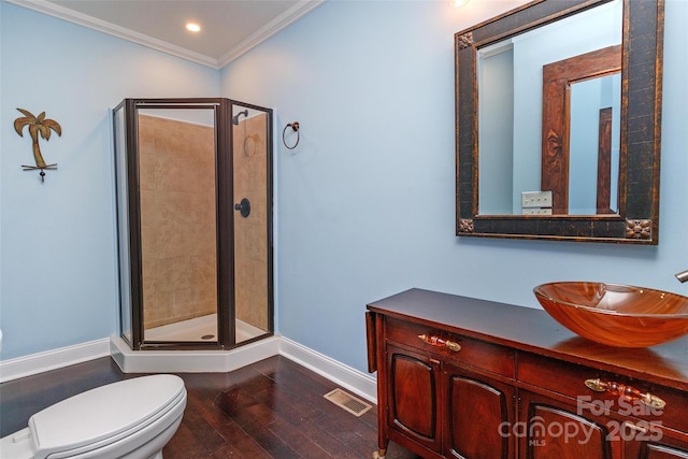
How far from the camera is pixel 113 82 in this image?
279 centimetres

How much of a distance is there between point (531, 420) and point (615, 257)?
0.68 meters

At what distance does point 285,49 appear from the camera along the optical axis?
105 inches

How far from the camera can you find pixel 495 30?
152 centimetres

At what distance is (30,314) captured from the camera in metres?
2.47

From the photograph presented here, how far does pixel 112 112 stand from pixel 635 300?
3.50 metres

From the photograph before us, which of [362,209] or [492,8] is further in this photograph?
[362,209]

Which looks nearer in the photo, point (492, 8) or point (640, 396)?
point (640, 396)

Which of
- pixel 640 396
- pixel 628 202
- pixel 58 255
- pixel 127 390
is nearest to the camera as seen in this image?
pixel 640 396

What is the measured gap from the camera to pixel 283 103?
271cm

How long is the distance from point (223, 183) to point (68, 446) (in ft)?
5.90

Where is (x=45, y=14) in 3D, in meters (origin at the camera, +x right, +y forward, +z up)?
(-2.15, 2.46, 1.55)

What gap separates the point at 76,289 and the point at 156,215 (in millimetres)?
808

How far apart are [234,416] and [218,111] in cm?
207

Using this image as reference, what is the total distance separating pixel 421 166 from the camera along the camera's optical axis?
6.05 ft

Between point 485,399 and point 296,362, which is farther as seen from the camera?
point 296,362

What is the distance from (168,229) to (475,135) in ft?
8.38

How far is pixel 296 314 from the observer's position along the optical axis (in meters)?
2.71

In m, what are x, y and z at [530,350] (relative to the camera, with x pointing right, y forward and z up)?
(0.59, 1.09, -0.39)

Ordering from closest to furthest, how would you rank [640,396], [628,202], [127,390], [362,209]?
[640,396], [628,202], [127,390], [362,209]

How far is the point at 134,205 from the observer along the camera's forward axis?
2.64m

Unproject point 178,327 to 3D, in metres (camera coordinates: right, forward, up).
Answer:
(-1.39, 2.88, -0.82)

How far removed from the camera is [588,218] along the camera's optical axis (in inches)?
51.7
